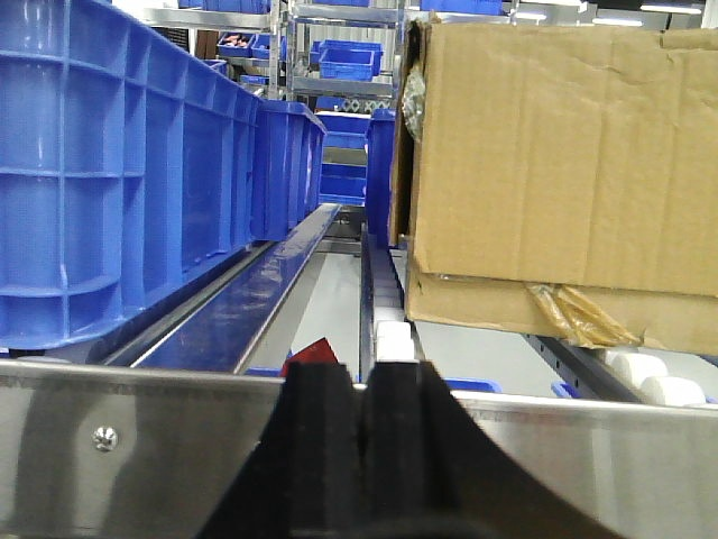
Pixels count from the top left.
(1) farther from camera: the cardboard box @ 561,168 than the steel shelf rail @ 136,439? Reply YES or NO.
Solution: YES
